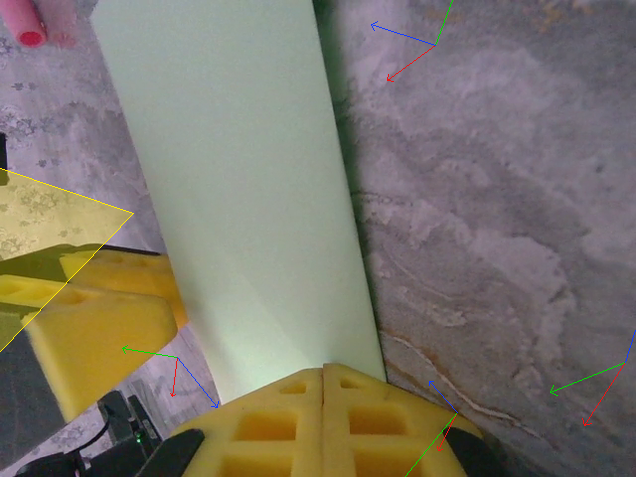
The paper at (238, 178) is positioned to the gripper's left.
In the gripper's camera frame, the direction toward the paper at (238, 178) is up.
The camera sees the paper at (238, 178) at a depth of 4 in.
